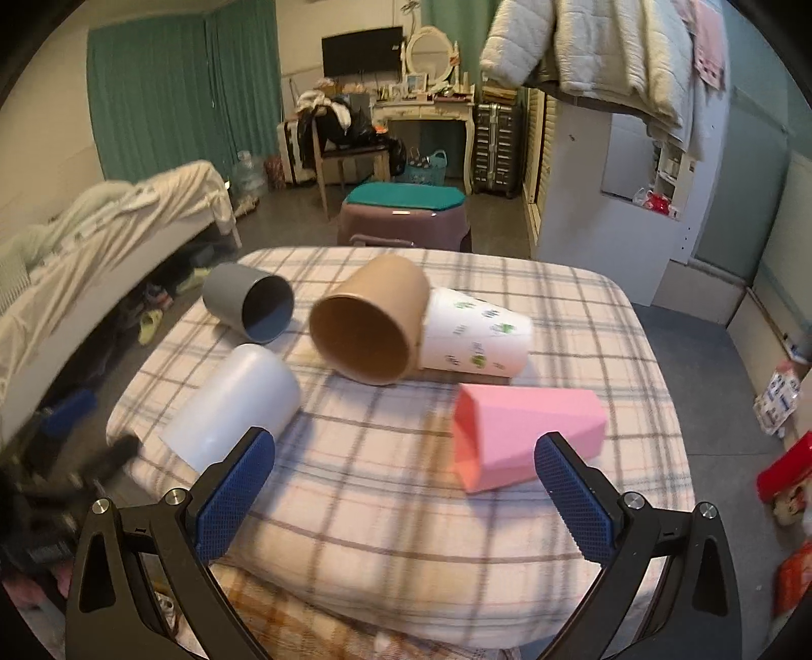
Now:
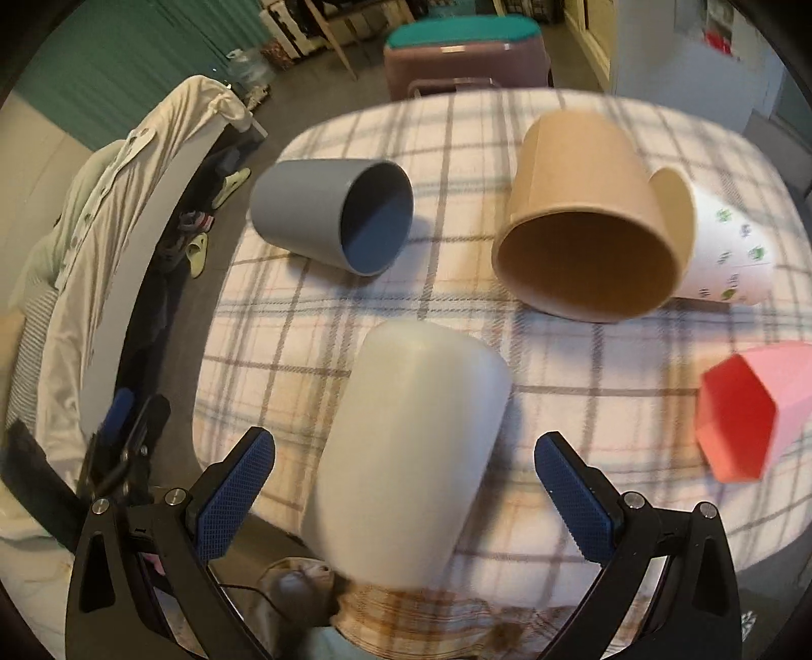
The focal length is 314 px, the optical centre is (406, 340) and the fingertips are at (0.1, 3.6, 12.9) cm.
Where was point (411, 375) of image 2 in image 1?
[240, 374]
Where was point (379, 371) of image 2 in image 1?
[223, 370]
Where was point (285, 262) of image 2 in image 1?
[213, 328]
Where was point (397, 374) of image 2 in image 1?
[233, 372]
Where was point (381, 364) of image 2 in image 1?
[227, 366]
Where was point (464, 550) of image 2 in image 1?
[257, 513]
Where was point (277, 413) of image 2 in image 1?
[174, 409]
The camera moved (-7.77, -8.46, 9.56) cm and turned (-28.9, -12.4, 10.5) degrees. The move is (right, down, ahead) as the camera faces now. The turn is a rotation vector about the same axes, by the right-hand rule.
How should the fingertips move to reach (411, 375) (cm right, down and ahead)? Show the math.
Same point in image 1: (240, 374)
Lens distortion: large, but it has little effect on this depth
Without the rotation = (240, 374) rotated by (28.9, 12.4, -10.5) degrees = (308, 237)
Disparity in y = 237 - 375 = -138 px
Pixels from centre = 237 - 340 = -103 px
Depth = (focal length * move down - pixels from centre * move ahead) / disparity = (314 * (-8.46) - (-103) * 9.56) / (-138) = (-2656.44 - (-984.68)) / (-138) = -1671.76 / (-138) = 12.1 cm
Right of the camera = (x - centre x) * depth / focal length = (411 - 406) * 12.1 / 314 = 0.2 cm
Down from the camera = (y - centre y) * depth / focal length = (375 - 340) * 12.1 / 314 = 1.3 cm
Offset = (right, down, depth) - fingertips = (0.2, 1.3, 12.1) - (0.1, 3.6, 12.9) = (0.1, -2.3, -0.8) cm
Between the fingers? no
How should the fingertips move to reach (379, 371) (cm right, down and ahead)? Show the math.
Same point in image 1: (223, 370)
Lens distortion: too large to triangulate
Depth by eye ~ 11.8 cm
Right of the camera = (x - centre x) * depth / focal length = (379 - 406) * 11.8 / 314 = -1.0 cm
Down from the camera = (y - centre y) * depth / focal length = (371 - 340) * 11.8 / 314 = 1.2 cm
Offset = (right, down, depth) - fingertips = (-1.0, 1.2, 11.8) - (0.1, 3.6, 12.9) = (-1.1, -2.4, -1.1) cm
Between the fingers? no
